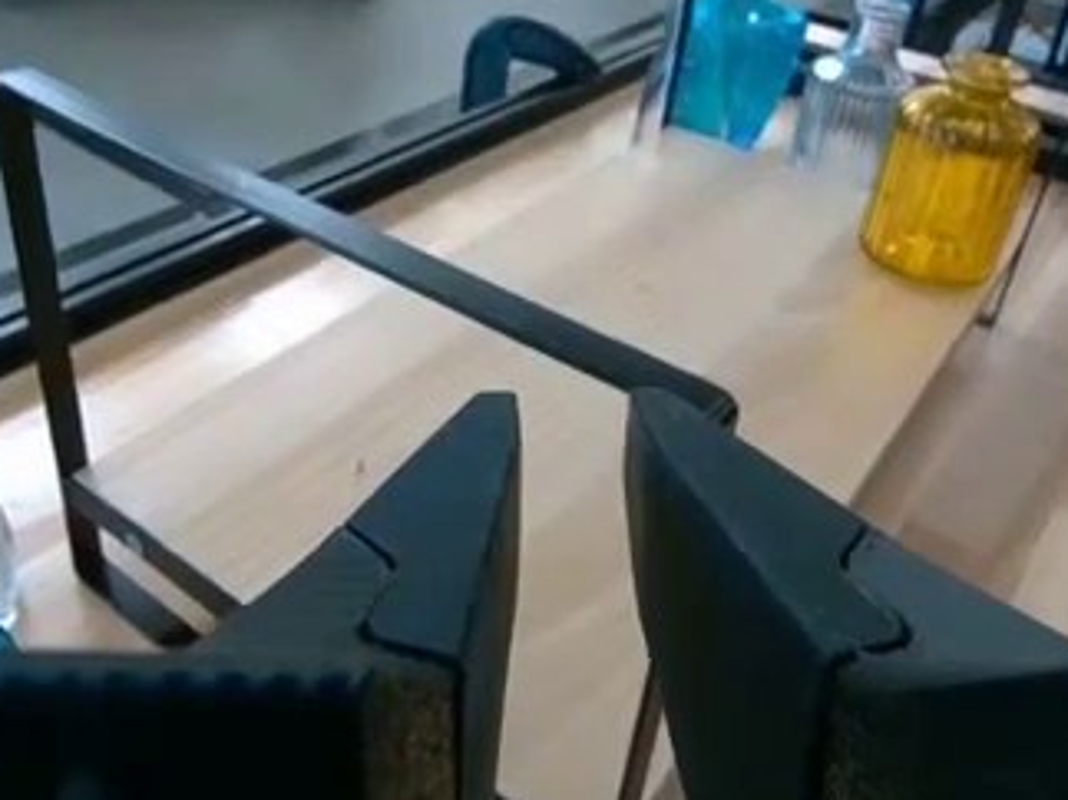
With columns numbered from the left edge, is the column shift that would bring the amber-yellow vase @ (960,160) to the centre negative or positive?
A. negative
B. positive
A
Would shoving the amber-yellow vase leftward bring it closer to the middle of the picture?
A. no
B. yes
B
